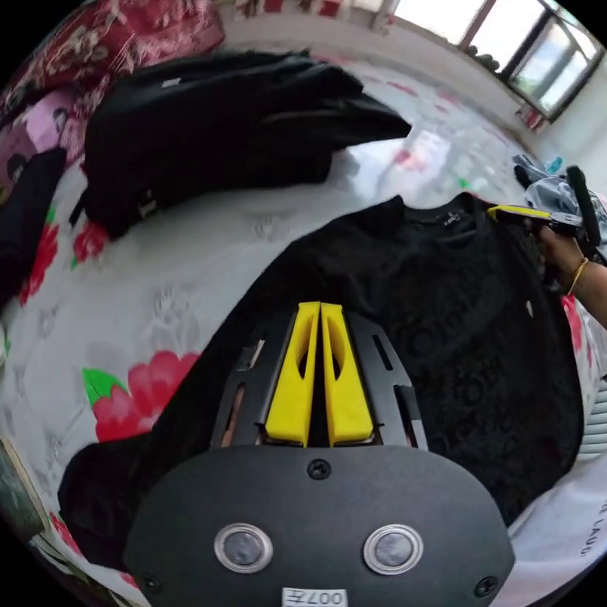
Q: In terms of distance to the camera, which is greater: the point at (175, 145) or the point at (180, 182)?
Options: the point at (175, 145) | the point at (180, 182)
A: the point at (180, 182)
Q: How much farther away does the point at (171, 283) sit than the point at (280, 396)?
Options: 10 cm | 5 cm
A: 10 cm
Q: Let me check the distance from the point at (164, 403) to the point at (280, 396).
Options: 40 cm | 13 cm | 23 cm
A: 13 cm
